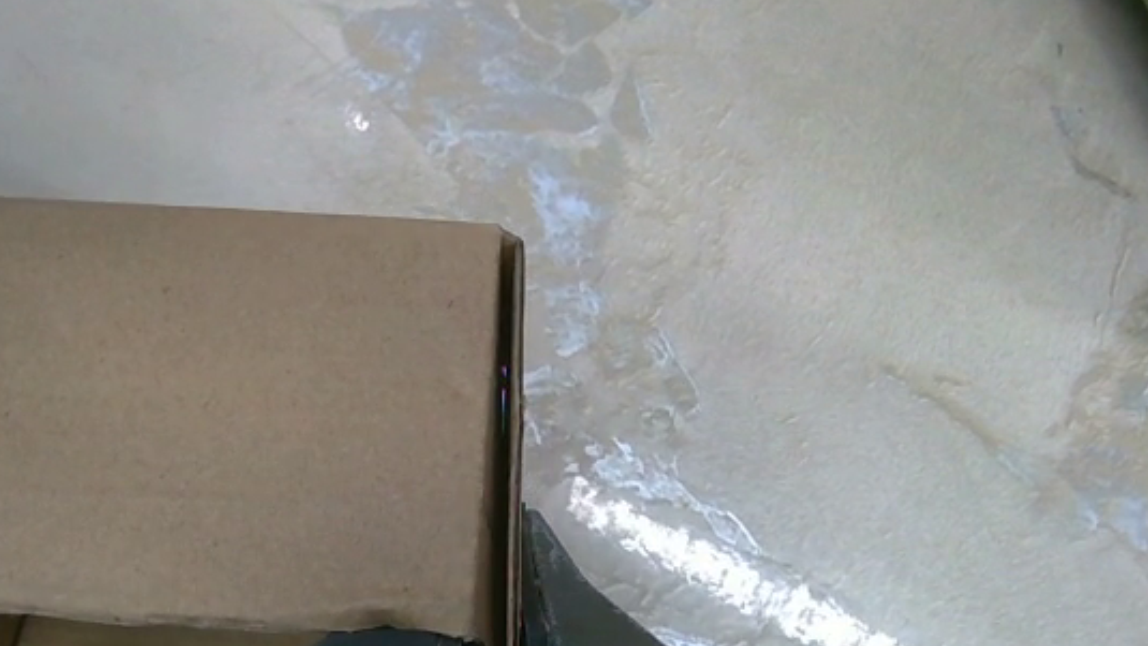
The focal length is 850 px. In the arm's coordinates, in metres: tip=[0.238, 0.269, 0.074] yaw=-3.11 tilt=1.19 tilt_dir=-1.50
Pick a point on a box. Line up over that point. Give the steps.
Box: pixel (106, 432)
Spot straight below the gripper: (494, 526)
Gap right in the picture ~ -0.040 m
Gap up in the picture ~ 0.001 m
Picture right, in the arm's axes = (cos(yaw), sin(yaw)) = (cos(-3.11), sin(-3.11)) = (-1.000, -0.032)
Picture up, in the arm's axes = (-sin(yaw), cos(yaw)) = (0.032, -1.000)
Move = gap right * picture right + gap up * picture up = -0.040 * (-1.000, -0.032) + 0.001 * (0.032, -1.000) = (0.040, 0.000) m
Target = tip + move = (0.238, 0.269) + (0.040, 0.000) = (0.278, 0.269) m
Length of the move = sqrt(0.040**2 + 0.000**2) = 0.040 m
Already lined up (within 0.02 m)? 0.040 >= 0.02, so no
